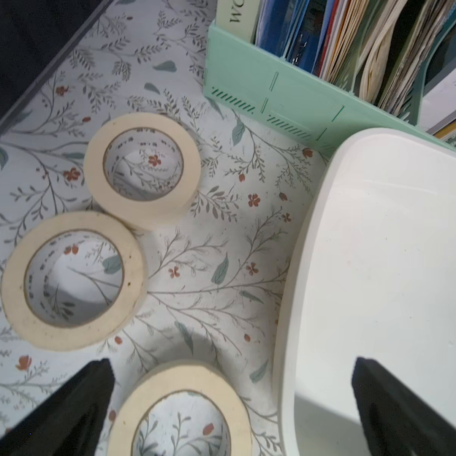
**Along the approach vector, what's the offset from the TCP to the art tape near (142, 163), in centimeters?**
24

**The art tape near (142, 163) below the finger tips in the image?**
no

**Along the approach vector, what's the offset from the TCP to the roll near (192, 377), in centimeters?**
8

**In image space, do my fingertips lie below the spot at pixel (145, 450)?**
no

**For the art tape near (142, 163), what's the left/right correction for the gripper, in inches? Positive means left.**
4

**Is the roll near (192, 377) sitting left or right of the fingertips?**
left

